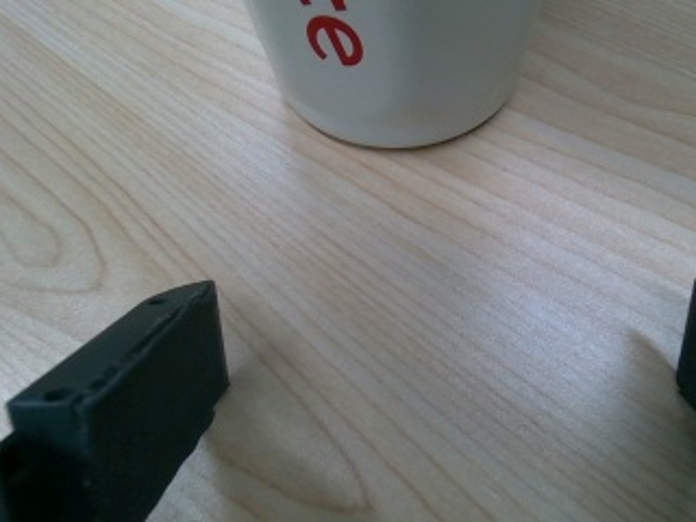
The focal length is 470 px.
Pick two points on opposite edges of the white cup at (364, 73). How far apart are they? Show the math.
True span: about 5.6 cm
Edge pixels: (277, 73), (516, 73)
Span in pixels = 516 - 277 = 239 px
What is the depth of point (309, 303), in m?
0.101
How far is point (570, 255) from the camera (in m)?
0.106
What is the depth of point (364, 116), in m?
0.107
